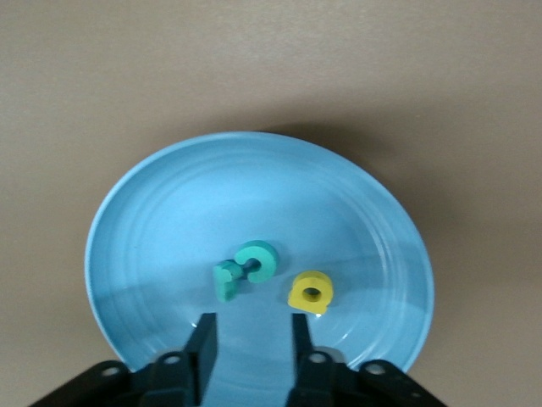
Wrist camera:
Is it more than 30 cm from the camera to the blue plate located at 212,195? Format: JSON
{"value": false}
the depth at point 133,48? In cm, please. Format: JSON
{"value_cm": 16.7}
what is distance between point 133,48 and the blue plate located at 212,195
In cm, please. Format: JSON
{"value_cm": 8.5}
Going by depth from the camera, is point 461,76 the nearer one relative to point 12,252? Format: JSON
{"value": true}
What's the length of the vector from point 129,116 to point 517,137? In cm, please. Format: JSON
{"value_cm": 20.3}
